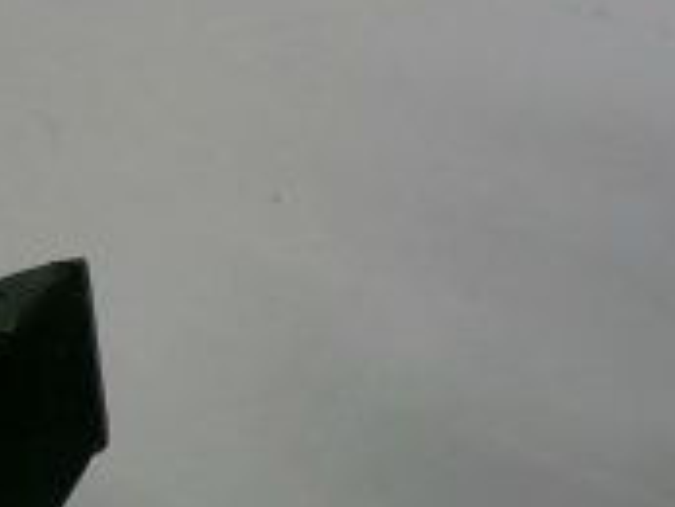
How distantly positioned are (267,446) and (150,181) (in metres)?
0.06

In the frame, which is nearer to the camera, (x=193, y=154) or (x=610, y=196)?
(x=610, y=196)

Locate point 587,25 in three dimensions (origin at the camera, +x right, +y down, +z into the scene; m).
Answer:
(0.054, -0.049, 0.177)

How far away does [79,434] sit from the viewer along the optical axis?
9.0 centimetres

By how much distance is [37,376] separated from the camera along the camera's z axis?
82mm

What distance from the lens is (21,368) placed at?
7.9 cm

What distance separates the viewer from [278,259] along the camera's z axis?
0.15 meters

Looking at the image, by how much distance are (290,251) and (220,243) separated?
14 millimetres

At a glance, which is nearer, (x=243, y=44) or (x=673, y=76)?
(x=673, y=76)

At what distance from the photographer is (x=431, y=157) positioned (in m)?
0.16

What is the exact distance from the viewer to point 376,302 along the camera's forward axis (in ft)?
0.48

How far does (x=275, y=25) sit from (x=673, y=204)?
0.318 feet

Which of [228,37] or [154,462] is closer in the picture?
[154,462]

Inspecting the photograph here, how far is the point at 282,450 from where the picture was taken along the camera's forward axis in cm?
13.4

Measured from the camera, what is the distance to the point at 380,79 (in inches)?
6.96

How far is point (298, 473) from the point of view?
0.430ft

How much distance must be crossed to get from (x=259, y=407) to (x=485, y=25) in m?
0.10

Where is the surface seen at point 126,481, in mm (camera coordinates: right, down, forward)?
(-32, 35, 135)

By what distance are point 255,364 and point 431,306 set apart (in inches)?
1.22

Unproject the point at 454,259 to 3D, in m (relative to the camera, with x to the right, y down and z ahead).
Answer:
(0.021, 0.001, 0.148)

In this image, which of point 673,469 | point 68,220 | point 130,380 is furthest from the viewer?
point 68,220

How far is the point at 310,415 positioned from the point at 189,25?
0.340ft

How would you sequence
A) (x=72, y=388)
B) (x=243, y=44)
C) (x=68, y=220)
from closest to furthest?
1. (x=72, y=388)
2. (x=68, y=220)
3. (x=243, y=44)
